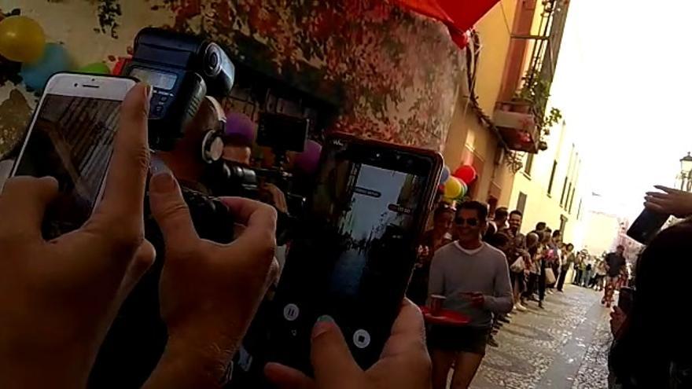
The distance from the camera to the black smartphone near column 353, row 247 is 684 millimeters.
Looking through the camera, pixel column 215, row 225 is about 637 millimeters away.
Subtracting the depth of pixel column 19, row 313 from that of pixel column 329, row 165 gives 155 millimeters.
